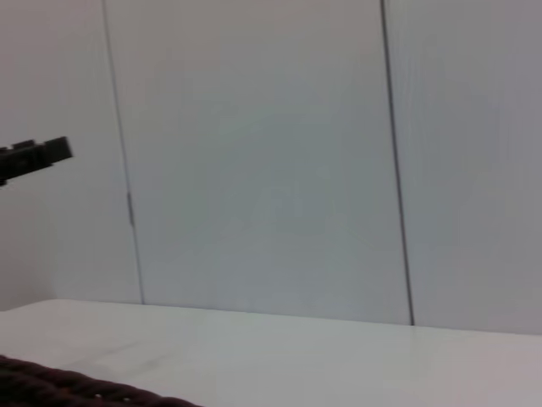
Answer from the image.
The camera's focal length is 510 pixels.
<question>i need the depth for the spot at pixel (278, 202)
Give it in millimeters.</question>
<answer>about 647 mm</answer>
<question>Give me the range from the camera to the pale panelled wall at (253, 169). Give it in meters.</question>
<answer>about 0.657 m</answer>
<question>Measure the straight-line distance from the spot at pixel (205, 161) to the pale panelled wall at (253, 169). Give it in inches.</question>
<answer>about 3.1 in</answer>
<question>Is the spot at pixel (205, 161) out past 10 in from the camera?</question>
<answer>yes</answer>
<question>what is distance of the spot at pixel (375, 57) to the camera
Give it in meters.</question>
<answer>about 0.536 m</answer>
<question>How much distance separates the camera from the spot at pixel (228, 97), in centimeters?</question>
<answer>about 65.1 cm</answer>
